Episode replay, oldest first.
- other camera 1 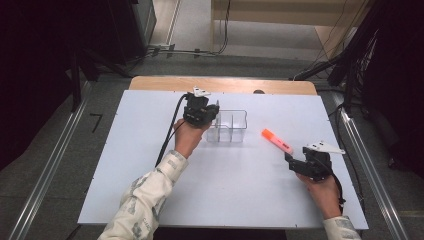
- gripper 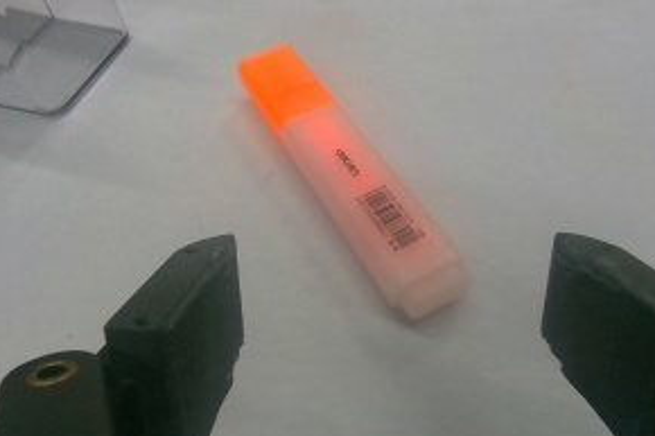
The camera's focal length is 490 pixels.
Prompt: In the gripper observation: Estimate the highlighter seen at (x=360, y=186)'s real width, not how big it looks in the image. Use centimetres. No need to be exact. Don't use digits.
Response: Two centimetres.

